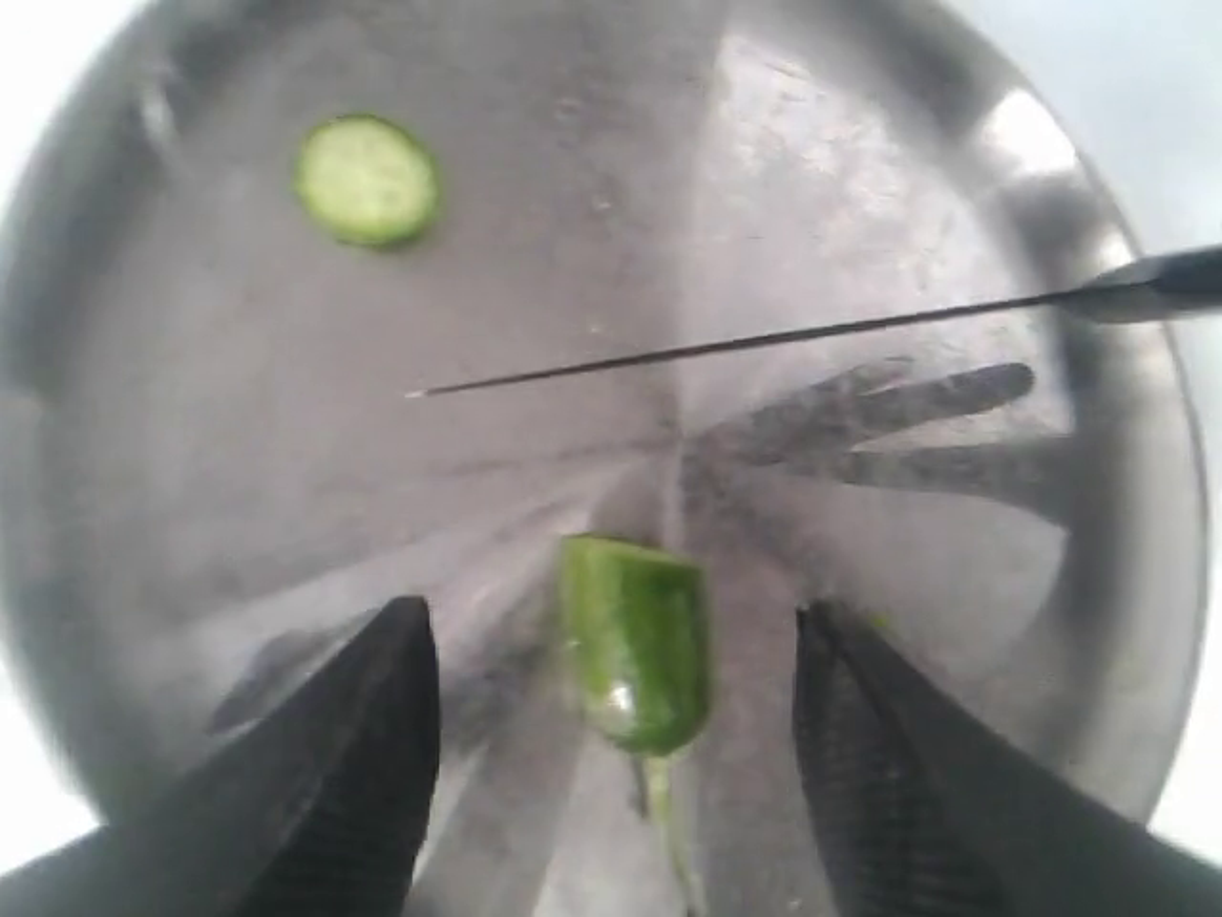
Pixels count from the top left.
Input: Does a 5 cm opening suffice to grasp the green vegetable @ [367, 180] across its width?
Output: Yes
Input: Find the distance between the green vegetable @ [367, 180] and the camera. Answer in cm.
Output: 18.6 cm
